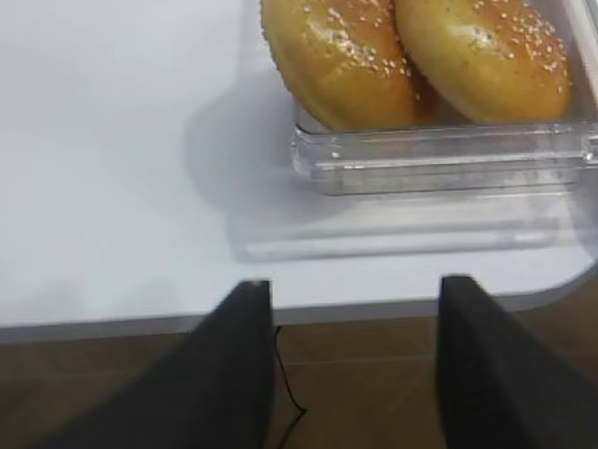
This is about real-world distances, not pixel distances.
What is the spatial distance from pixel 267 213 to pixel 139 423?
9.55 inches

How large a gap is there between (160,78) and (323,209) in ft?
0.391

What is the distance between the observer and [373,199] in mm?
313

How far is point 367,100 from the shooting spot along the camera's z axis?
0.264 m

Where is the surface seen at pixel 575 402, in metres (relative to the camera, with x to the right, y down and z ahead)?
(0.031, 0.020, 0.076)

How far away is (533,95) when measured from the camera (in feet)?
0.857

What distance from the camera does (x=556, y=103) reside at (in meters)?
0.268

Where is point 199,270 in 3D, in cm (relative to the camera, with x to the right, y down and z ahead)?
(-4.3, 2.0, 30.3)

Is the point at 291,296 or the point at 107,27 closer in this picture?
the point at 291,296

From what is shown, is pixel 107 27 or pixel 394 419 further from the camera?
pixel 394 419

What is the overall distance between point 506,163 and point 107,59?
0.222 metres

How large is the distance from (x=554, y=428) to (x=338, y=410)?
3.559ft

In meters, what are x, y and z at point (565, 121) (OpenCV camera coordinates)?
(0.104, -0.040, 0.259)

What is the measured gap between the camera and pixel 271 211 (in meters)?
0.315

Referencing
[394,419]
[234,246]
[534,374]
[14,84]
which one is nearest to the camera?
[534,374]

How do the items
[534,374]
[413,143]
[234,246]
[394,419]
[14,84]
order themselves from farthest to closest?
[394,419]
[14,84]
[234,246]
[413,143]
[534,374]

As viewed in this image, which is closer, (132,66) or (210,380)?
(210,380)

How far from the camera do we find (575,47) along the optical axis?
29.1cm

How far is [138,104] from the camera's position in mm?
354

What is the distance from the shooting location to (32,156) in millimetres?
342

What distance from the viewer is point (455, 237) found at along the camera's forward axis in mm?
300

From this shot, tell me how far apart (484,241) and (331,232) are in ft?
0.224

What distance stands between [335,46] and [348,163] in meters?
0.046
